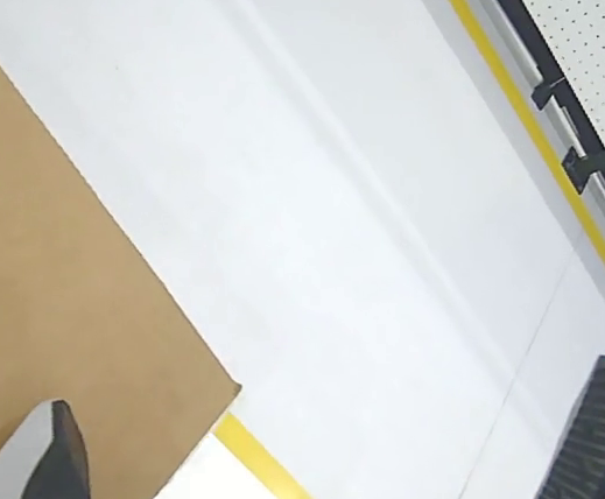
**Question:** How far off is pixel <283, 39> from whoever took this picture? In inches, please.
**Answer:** Approximately 54.5 in

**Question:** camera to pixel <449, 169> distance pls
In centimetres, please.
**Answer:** Approximately 162.0 cm

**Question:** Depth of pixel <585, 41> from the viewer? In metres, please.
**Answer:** Approximately 1.947 m

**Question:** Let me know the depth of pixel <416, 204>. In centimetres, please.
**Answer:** Approximately 148.7 cm

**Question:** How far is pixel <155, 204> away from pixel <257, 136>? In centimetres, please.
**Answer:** Approximately 29.7 cm

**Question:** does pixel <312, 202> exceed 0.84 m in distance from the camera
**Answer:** Yep

